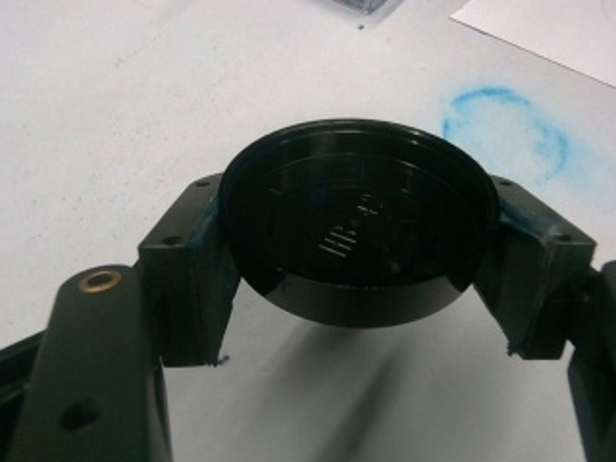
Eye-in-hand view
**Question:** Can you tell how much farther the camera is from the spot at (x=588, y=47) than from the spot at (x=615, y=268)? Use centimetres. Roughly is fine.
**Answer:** Around 10 centimeters deeper.

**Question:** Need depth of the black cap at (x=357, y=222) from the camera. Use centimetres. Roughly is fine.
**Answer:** It's 9 centimeters away.

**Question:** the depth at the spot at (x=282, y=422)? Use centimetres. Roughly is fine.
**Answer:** Estimated at 12 centimeters.

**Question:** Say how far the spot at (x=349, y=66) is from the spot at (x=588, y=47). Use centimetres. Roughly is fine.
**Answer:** Roughly 10 centimeters in a straight line.

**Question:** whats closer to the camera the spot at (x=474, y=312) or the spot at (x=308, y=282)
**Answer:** The spot at (x=308, y=282).

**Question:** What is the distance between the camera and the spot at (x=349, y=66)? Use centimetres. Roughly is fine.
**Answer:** It's about 18 centimeters away.

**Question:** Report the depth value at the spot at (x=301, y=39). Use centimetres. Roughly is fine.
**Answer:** Depth: 19 centimeters.

